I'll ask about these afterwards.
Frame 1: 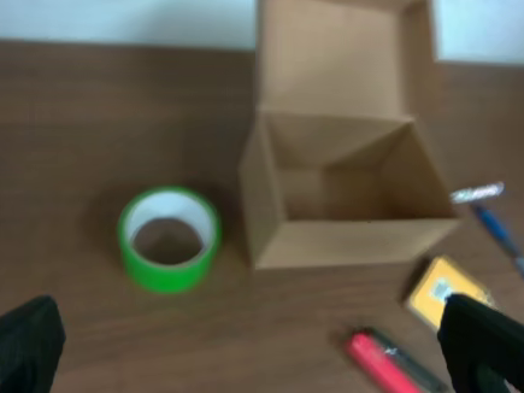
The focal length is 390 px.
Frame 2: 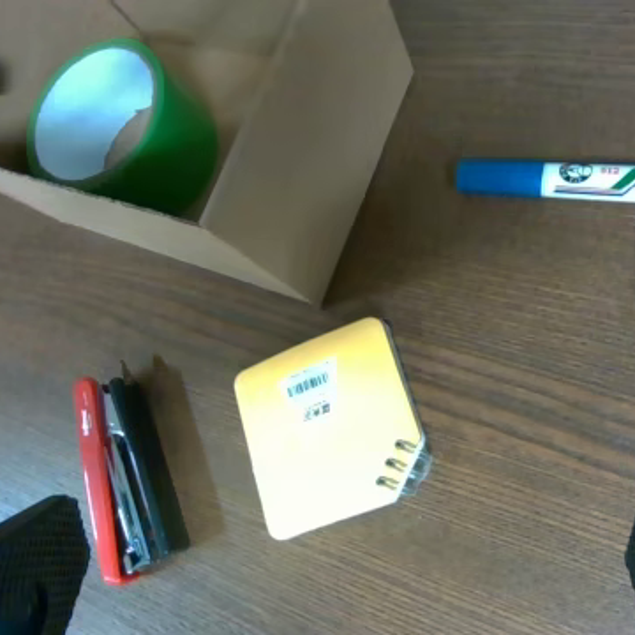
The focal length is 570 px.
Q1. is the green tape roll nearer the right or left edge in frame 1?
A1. left

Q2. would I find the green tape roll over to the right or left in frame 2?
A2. left

